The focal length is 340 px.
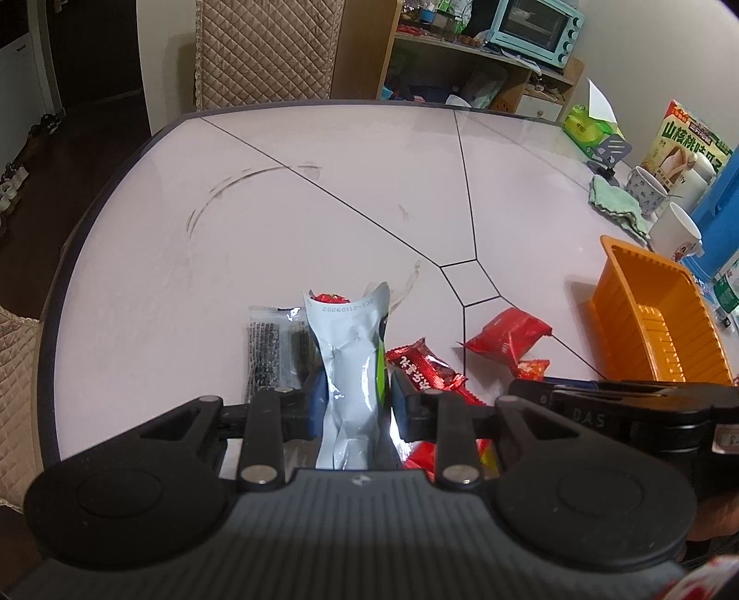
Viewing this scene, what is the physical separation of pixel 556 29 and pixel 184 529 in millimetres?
1612

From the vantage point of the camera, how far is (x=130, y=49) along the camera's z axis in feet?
5.225

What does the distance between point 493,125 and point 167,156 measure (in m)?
0.543

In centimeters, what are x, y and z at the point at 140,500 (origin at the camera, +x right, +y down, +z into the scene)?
(-4.0, 3.8, 4.5)

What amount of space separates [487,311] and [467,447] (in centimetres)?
23.6

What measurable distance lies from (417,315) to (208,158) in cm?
29.6

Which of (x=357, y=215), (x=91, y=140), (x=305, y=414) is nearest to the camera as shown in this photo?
(x=305, y=414)

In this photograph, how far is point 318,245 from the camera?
0.981 ft

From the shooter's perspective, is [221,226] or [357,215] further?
[357,215]

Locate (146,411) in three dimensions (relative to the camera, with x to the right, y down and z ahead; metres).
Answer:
(-0.143, 0.080, 0.188)

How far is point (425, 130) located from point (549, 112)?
111.1 cm

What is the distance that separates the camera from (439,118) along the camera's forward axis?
0.518m

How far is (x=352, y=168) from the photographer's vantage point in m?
0.377

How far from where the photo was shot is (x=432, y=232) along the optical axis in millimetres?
335

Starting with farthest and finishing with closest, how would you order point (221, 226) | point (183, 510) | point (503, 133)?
1. point (503, 133)
2. point (221, 226)
3. point (183, 510)

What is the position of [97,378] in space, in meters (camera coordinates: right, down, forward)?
(-0.192, 0.063, 0.191)

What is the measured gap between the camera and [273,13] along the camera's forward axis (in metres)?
0.733

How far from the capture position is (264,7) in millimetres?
707

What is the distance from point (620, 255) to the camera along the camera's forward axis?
11.25 inches

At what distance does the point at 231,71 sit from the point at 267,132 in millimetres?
677

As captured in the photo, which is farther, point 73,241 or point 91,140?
point 91,140

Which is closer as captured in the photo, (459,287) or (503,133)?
(459,287)

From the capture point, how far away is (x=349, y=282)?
0.920 ft
